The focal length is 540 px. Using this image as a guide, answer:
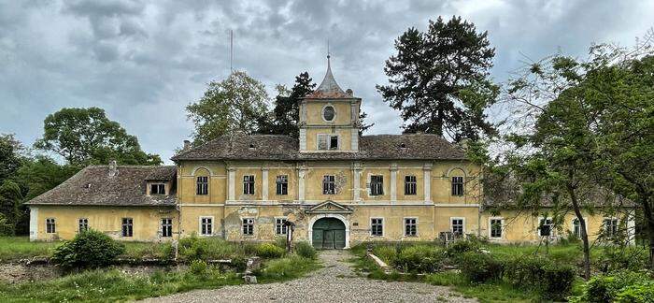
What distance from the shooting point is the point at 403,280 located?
54.0 ft

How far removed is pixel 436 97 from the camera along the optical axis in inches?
1666

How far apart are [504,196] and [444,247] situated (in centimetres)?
959

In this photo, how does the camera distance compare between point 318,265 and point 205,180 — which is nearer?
point 318,265

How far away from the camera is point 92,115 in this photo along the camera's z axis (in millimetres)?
50938

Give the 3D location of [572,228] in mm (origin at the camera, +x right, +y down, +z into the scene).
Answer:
(14654, 4605, 32281)

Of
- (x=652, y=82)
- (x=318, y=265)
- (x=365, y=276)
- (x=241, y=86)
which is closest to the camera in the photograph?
(x=652, y=82)

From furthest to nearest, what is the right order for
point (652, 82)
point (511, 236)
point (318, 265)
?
point (511, 236), point (318, 265), point (652, 82)

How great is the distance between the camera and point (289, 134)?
45.8m

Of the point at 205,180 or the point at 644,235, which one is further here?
the point at 205,180

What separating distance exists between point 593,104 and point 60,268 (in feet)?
60.2

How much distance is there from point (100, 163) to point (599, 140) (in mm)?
44163

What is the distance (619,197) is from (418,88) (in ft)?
106

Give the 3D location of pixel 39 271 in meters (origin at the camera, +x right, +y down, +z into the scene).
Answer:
(-10.69, 4.47, 20.11)

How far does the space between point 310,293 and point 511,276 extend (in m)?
5.56

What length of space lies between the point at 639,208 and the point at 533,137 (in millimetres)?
2699

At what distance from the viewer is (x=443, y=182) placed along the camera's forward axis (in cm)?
3228

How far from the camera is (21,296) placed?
14.8 meters

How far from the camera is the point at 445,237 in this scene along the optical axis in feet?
93.9

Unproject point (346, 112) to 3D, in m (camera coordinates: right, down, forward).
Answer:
(1.17, -2.37, 33.00)

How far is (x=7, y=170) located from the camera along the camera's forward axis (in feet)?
156

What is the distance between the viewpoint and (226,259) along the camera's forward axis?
1994 cm

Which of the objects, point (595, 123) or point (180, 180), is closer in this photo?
point (595, 123)
